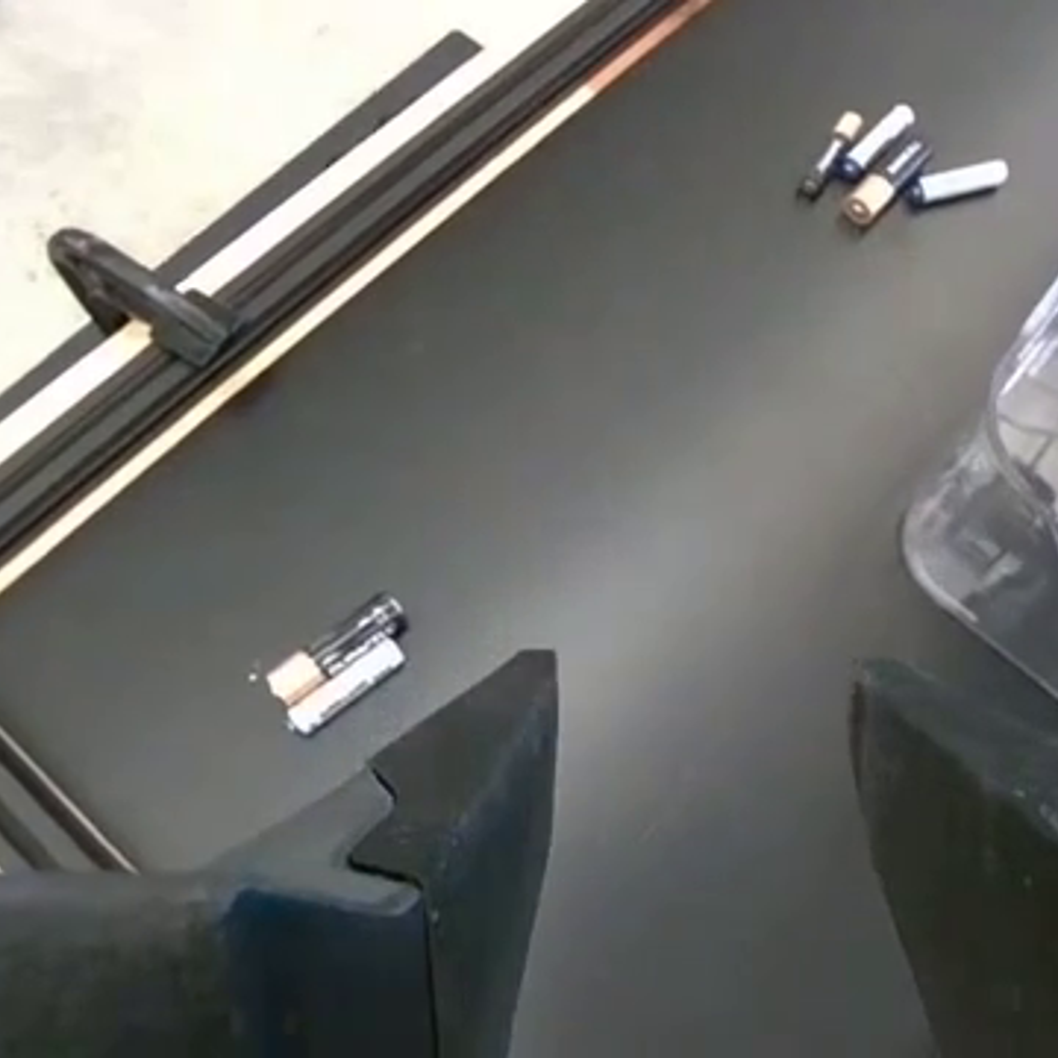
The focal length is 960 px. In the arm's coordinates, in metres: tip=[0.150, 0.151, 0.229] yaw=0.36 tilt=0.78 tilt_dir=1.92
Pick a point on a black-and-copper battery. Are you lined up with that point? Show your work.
Black-and-copper battery: at (877, 192)
Where the gripper would land if it went straight down: (649, 877)
Offset right in the image ≈ 0.098 m
Offset up in the image ≈ 0.270 m
Image right, in the arm's axes = (cos(yaw), sin(yaw)) = (cos(0.36), sin(0.36)) = (0.936, 0.352)
Image up, in the arm's axes = (-sin(yaw), cos(yaw)) = (-0.352, 0.936)
Move = offset right × image right + offset up × image up = 0.098 × (0.936, 0.352) + 0.270 × (-0.352, 0.936) = (-0.003, 0.287) m
New position = tip + move = (0.150, 0.151) + (-0.003, 0.287) = (0.147, 0.438) m
Distance to move = √((-0.003)² + 0.287²) = 0.287 m
Lined up (within 0.02 m)? 0.287 ≥ 0.02, so no
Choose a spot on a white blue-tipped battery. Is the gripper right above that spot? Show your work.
White blue-tipped battery: at (900, 119)
Where the gripper would land if it went straight down: (649, 877)
Offset right in the image ≈ 0.114 m
Offset up in the image ≈ 0.312 m
Image right, in the arm's axes = (cos(yaw), sin(yaw)) = (cos(0.36), sin(0.36)) = (0.936, 0.352)
Image up, in the arm's axes = (-sin(yaw), cos(yaw)) = (-0.352, 0.936)
Move = offset right × image right + offset up × image up = 0.114 × (0.936, 0.352) + 0.312 × (-0.352, 0.936) = (-0.003, 0.332) m
New position = tip + move = (0.150, 0.151) + (-0.003, 0.332) = (0.147, 0.483) m
Distance to move = √((-0.003)² + 0.332²) = 0.332 m
Lined up (within 0.02 m)? 0.332 ≥ 0.02, so no
